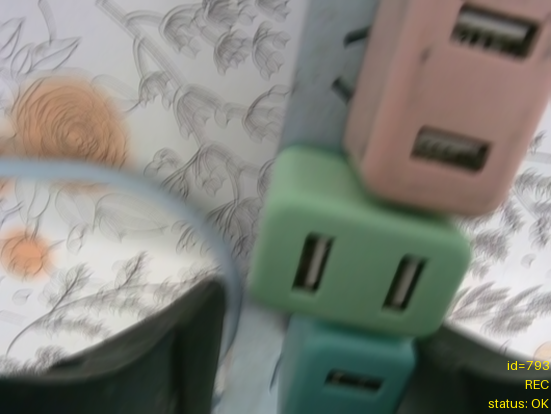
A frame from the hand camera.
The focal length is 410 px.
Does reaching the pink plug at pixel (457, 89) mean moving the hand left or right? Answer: Right!
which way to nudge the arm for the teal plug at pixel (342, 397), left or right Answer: Should be right.
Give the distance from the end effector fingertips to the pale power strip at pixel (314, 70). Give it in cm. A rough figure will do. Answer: Around 8 centimetres to the pale power strip at pixel (314, 70).
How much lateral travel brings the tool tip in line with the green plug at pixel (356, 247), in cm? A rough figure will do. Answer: About 1 centimetre right.
